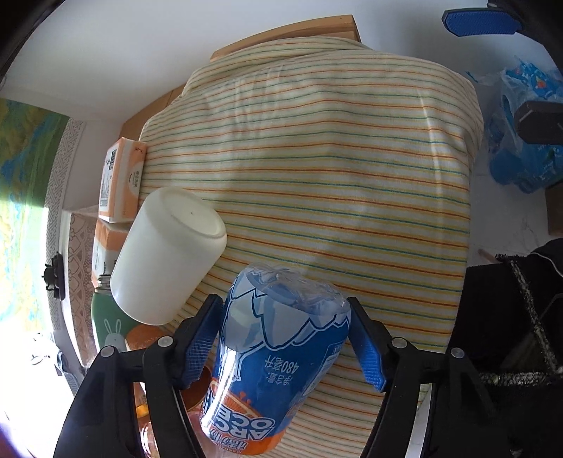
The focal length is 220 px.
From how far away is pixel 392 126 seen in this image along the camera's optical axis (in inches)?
4.75

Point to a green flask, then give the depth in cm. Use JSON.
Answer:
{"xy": [109, 324], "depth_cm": 17.0}

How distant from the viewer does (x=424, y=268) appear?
0.112m

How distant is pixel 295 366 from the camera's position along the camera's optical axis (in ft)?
0.266

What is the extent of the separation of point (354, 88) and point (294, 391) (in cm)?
19.8

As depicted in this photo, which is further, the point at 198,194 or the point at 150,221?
the point at 198,194

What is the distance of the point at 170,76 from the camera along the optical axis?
0.745 m

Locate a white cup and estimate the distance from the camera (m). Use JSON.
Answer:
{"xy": [169, 254], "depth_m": 0.122}

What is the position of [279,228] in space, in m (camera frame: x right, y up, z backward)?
(-0.002, 0.008, -0.155)

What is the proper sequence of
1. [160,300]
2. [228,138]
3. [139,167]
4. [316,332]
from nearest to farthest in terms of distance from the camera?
[316,332] < [160,300] < [228,138] < [139,167]

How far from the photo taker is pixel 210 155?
192 mm

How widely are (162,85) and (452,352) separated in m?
1.357

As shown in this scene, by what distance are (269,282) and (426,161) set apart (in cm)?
12.3

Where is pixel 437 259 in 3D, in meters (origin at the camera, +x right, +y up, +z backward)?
(0.096, -0.012, -0.108)

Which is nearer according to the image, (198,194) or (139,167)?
(198,194)

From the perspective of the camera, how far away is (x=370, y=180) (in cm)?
12.8

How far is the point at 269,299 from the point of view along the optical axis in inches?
3.41

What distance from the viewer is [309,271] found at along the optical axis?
0.144m

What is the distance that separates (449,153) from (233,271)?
0.182 meters
